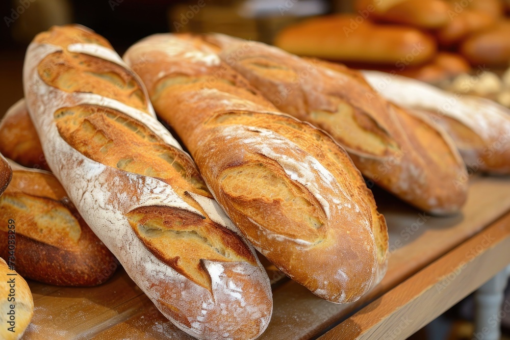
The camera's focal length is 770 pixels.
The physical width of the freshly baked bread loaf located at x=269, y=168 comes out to 9.8 cm.
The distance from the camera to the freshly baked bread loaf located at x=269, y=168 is 60.4 cm.
